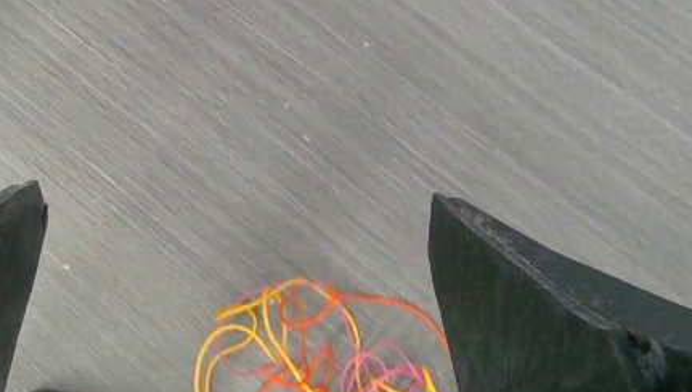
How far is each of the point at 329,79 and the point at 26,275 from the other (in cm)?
27.6

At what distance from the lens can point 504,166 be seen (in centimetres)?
39.8

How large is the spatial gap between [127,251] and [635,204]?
10.93 inches

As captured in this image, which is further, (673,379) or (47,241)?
(47,241)

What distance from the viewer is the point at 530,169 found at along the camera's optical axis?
39.9 centimetres

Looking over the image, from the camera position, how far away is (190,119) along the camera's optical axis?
387 millimetres

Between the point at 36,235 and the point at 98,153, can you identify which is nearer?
the point at 36,235

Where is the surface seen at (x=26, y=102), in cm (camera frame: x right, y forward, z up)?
(-18.6, 38.1, 5.4)

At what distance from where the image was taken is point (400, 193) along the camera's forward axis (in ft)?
1.287

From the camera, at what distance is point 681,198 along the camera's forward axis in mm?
403

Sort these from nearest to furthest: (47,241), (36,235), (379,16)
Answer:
(36,235) < (47,241) < (379,16)

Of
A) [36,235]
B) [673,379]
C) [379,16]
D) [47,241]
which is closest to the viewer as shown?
[673,379]

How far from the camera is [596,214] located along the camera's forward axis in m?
0.399

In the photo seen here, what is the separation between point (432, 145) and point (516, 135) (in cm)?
4.6

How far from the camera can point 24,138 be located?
0.379 meters

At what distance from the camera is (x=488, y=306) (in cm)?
12.0

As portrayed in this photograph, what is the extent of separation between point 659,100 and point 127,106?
298 mm

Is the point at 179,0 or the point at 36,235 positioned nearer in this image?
the point at 36,235

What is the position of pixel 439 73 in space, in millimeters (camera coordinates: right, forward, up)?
(51, 399, 70)

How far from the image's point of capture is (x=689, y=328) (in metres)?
0.085

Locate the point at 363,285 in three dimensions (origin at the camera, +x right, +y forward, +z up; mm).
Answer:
(8, 387, -47)

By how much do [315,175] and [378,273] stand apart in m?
0.063

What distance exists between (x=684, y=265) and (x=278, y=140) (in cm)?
22.6
